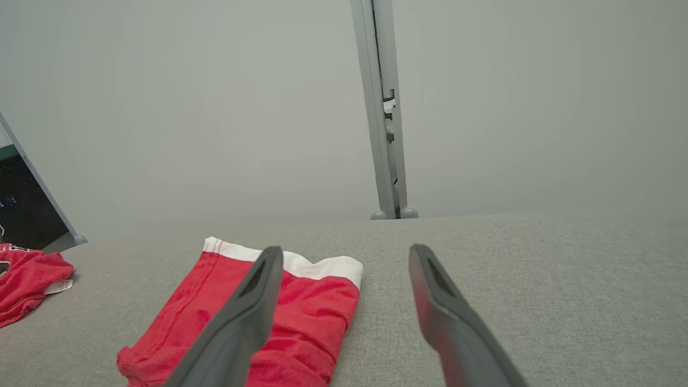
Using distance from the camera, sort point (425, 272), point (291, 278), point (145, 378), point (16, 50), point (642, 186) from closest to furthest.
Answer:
point (425, 272) < point (145, 378) < point (291, 278) < point (642, 186) < point (16, 50)

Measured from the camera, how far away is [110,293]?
36.9 cm

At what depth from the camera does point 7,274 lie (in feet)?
1.250

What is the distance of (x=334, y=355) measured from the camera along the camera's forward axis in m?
0.220

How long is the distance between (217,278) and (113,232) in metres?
0.828

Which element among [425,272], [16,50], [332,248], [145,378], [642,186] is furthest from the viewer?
[16,50]

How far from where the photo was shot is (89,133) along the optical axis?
2.504ft

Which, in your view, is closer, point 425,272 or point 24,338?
point 425,272

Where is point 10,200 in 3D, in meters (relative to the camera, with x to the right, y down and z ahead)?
(-1.399, 0.026, 1.238)

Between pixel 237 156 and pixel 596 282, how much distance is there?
0.681 meters

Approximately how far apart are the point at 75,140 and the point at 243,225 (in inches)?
18.80

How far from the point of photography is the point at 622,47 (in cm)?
52.2

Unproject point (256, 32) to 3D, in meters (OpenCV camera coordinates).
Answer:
(-0.172, -0.314, 0.616)

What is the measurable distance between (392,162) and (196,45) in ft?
1.556

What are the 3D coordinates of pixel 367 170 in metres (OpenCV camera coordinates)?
(0.050, -0.051, 0.701)

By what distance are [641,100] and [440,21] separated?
15.16 inches

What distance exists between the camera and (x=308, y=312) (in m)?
0.241

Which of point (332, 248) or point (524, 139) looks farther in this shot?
point (524, 139)

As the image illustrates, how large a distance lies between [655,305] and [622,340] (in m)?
0.053

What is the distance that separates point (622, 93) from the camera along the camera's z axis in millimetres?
550

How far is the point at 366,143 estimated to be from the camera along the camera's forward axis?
26.61 inches

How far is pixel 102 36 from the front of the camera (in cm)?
65.6

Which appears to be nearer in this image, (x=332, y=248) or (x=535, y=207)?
(x=332, y=248)
